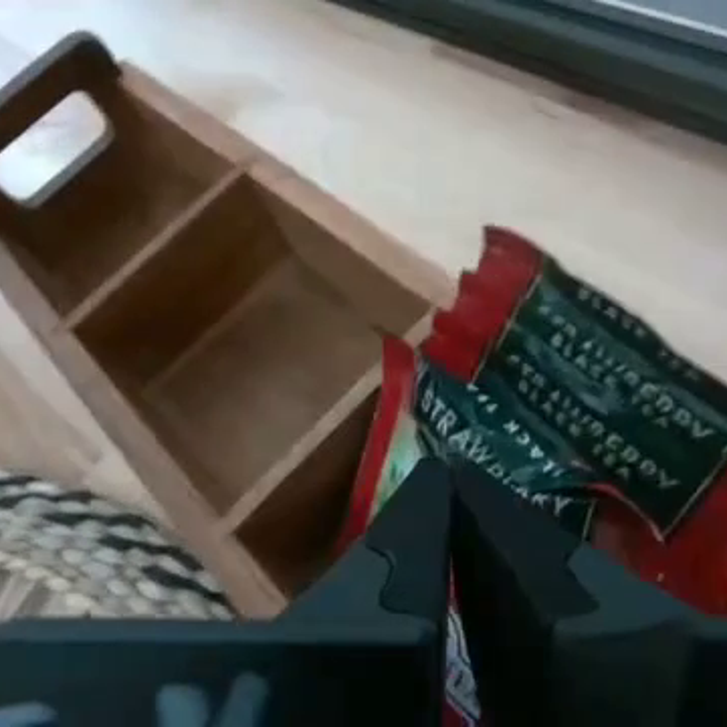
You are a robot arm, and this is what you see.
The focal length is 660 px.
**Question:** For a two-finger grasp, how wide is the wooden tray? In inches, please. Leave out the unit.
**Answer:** 3.1

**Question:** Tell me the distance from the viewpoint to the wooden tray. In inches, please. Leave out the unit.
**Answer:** 7.5

